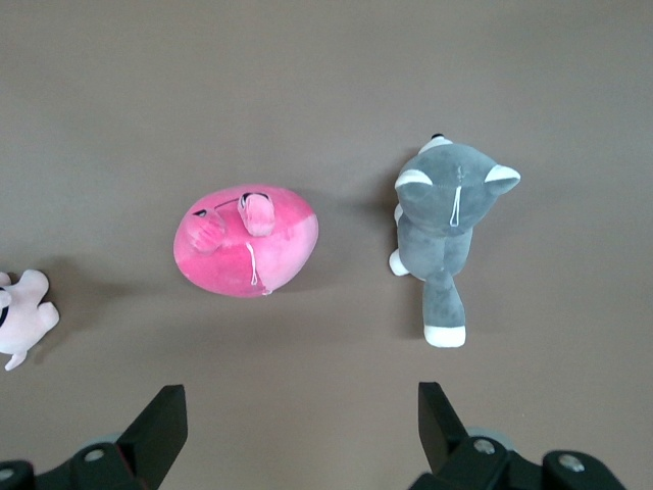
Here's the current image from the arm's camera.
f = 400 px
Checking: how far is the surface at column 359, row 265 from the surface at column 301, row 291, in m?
approx. 0.098 m
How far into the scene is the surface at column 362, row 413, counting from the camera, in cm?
approx. 63.0 cm
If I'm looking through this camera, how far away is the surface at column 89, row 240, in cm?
approx. 60.4 cm
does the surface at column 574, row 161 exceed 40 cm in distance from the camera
yes
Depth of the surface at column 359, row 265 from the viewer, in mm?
approx. 608 mm
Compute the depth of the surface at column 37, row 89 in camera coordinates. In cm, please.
approx. 58.2 cm
